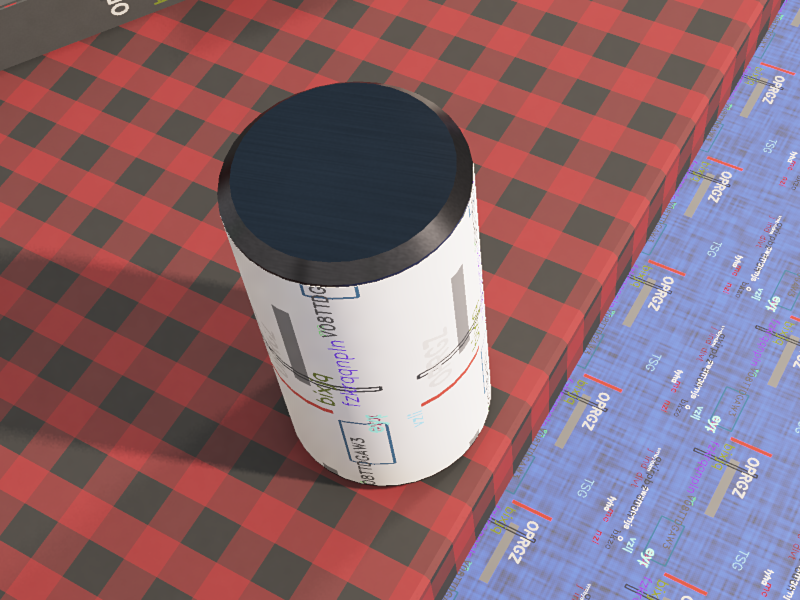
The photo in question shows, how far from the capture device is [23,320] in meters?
0.466

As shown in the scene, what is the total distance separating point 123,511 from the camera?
0.421 m

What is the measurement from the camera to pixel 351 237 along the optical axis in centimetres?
32.0

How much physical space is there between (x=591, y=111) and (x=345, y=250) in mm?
204

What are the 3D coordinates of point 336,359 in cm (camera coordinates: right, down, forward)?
(-1.7, 1.6, 34.8)

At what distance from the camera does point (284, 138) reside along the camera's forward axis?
33.9 cm

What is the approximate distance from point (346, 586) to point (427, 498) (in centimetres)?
3.8

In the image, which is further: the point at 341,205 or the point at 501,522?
the point at 501,522

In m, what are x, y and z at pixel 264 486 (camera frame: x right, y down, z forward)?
(-0.043, 0.060, 0.421)

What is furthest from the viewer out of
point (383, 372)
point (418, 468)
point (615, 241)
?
point (615, 241)

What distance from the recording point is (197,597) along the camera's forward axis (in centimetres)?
40.3

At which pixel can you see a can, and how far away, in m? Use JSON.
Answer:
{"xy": [364, 275], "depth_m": 0.317}

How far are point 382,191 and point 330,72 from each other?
0.202 m

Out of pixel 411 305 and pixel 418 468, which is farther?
pixel 418 468

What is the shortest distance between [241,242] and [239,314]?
13.5cm

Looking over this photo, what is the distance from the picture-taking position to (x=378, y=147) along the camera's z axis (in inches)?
13.18

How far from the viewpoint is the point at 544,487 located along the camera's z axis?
126.3 cm

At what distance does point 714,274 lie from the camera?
54.23 inches
